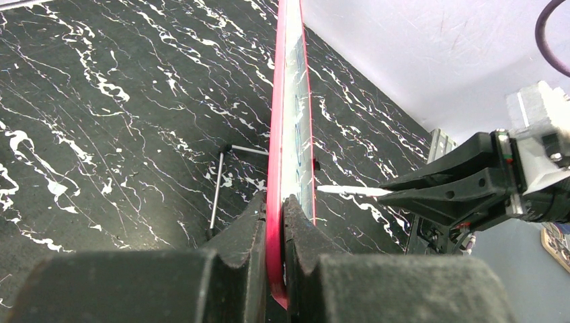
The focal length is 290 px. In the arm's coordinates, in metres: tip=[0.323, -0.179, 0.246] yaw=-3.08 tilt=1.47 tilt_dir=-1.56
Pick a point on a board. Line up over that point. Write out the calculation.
Board: at (283, 167)
Where the gripper would land: (275, 199)
Error right in the picture ≈ -0.003 m
Error up in the picture ≈ 0.008 m
Picture right, in the arm's axes = (cos(yaw), sin(yaw)) = (cos(-3.08), sin(-3.08)) = (-0.998, -0.062)
Picture up, in the arm's axes = (-sin(yaw), cos(yaw)) = (0.062, -0.998)
Move = error right × picture right + error up × picture up = -0.003 × (-0.998, -0.062) + 0.008 × (0.062, -0.998) = (0.003, -0.008) m
New position = tip + move = (0.323, -0.179) + (0.003, -0.008) = (0.326, -0.187) m
Length of the move = √(0.003² + (-0.008)²) = 0.009 m
Lined up before the move (within 0.02 m)? 0.009 < 0.02, so yes
